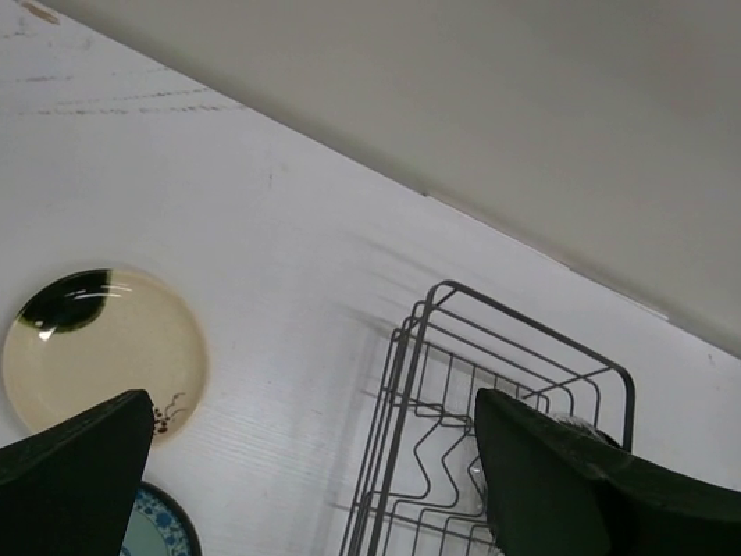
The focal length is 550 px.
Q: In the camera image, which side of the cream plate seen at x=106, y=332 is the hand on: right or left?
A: right
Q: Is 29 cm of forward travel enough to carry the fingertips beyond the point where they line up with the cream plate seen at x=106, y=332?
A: yes
